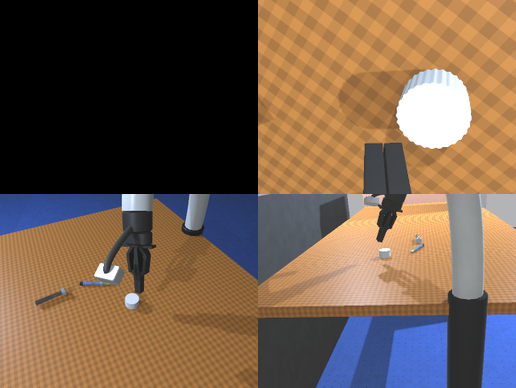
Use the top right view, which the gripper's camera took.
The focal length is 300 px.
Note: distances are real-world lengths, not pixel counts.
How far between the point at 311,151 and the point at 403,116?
9.1 cm

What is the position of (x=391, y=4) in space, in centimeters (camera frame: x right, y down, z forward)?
(0.2, -5.3, 17.3)

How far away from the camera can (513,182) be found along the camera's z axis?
202 mm

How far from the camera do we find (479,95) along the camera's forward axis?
0.602ft

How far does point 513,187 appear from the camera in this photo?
20.3 centimetres

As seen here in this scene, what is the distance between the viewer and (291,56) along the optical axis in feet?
0.643

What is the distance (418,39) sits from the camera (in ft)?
0.582

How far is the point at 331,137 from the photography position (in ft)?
0.705

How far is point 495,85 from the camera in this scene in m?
0.180

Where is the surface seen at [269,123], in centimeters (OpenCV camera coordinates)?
(-9.0, 2.0, 22.1)

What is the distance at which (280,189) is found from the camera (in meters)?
0.244

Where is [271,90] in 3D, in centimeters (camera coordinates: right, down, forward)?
(-8.4, -0.5, 20.9)

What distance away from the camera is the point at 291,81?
20.3 cm
